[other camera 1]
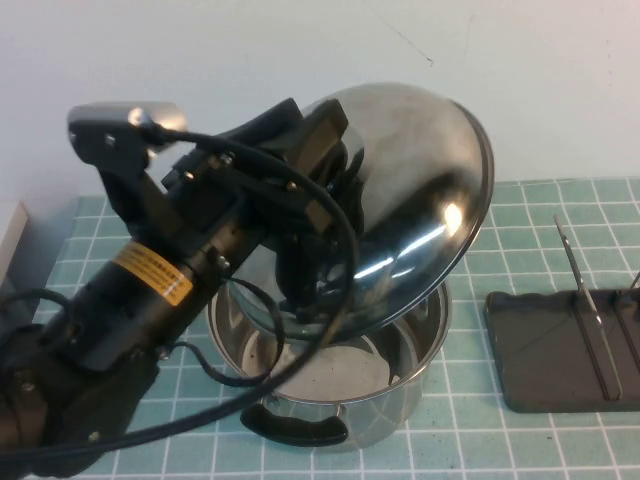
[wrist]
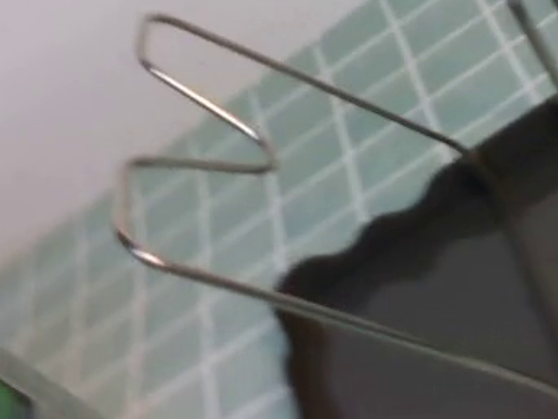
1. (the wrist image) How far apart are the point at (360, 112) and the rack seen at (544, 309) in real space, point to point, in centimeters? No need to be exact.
19
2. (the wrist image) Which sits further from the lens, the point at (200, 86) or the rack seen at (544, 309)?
point at (200, 86)
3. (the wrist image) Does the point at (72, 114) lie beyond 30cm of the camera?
Yes
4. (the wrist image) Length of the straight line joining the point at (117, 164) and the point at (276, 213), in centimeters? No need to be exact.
19
